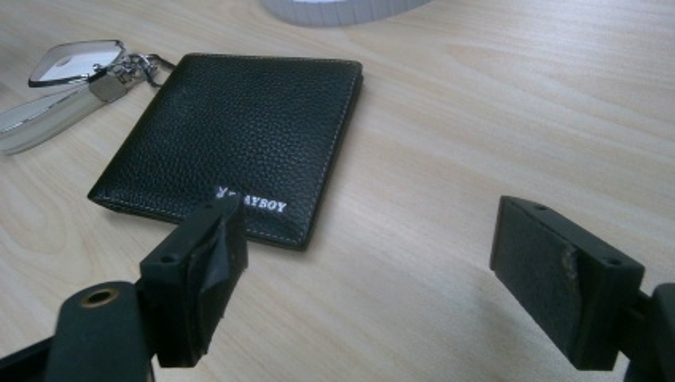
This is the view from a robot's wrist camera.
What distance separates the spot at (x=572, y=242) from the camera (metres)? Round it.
0.07 m
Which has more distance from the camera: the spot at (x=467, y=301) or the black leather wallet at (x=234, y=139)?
the black leather wallet at (x=234, y=139)
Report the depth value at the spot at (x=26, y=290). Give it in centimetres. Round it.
16 cm
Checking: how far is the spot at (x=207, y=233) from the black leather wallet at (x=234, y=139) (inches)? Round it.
4 in
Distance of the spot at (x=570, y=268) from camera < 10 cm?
yes
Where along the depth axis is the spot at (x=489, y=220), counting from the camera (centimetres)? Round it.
13 cm
